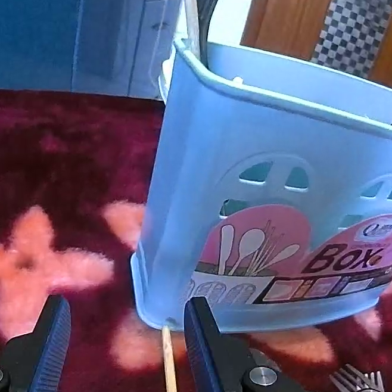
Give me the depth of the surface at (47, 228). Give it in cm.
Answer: 22.9 cm.
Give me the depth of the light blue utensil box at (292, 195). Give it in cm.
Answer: 14.5 cm.
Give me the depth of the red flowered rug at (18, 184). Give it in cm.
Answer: 25.3 cm.
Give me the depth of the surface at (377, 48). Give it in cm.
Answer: 129.2 cm.
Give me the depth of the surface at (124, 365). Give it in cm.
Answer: 16.9 cm.
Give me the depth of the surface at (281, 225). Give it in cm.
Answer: 15.4 cm.
